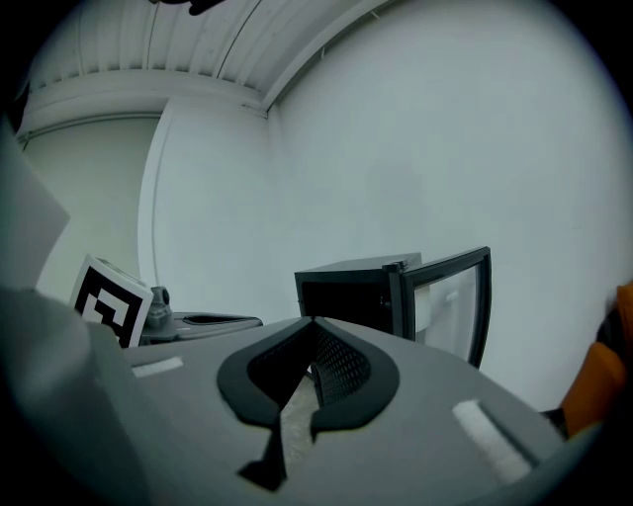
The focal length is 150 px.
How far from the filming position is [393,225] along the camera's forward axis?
66.0 cm

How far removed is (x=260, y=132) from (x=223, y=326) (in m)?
1.717

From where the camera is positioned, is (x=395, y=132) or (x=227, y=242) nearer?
(x=395, y=132)

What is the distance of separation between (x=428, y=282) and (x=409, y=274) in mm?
62

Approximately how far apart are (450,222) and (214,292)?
1.318 m

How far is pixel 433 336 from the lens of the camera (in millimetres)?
513

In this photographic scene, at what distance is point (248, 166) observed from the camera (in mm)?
1111

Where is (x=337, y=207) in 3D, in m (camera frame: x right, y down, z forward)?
(0.130, -0.257, 0.872)

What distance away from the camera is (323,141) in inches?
35.07

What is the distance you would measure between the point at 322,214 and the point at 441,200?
0.661 metres

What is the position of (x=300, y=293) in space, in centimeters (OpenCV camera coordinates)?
(-5.9, 16.0, 53.7)

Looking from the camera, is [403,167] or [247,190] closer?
[403,167]

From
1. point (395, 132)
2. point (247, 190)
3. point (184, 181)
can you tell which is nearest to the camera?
point (395, 132)

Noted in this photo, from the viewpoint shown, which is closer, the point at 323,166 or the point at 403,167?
the point at 403,167

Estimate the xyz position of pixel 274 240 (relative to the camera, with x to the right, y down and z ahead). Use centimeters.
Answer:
(-33.9, -7.4, 118.6)

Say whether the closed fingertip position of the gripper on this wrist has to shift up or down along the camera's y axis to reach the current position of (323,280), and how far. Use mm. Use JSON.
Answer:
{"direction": "down", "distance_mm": 43}

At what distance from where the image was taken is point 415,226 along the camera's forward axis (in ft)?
1.928

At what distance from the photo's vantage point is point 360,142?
0.718 meters

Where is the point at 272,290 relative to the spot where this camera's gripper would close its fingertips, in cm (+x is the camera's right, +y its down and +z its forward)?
(-33.2, 26.1, 100.7)

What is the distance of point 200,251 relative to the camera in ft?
2.689

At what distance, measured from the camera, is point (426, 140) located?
487 millimetres

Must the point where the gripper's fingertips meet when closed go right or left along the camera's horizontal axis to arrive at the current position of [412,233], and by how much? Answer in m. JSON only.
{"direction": "right", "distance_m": 0.441}

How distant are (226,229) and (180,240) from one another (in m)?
0.316

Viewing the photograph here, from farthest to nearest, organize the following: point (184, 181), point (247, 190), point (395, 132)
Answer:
point (247, 190)
point (184, 181)
point (395, 132)

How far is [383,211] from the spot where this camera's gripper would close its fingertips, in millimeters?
714

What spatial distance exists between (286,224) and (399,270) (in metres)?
1.052

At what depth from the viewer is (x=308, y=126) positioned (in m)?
0.981
